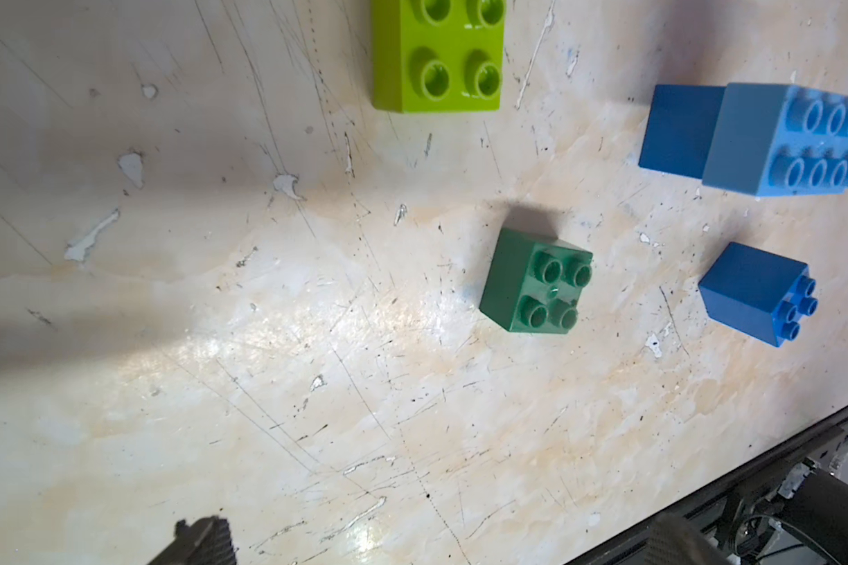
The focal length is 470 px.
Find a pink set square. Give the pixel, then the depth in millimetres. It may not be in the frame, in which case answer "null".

null

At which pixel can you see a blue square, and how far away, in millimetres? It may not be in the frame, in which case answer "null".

[756, 290], 238mm

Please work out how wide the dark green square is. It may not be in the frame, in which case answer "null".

Approximately 37mm

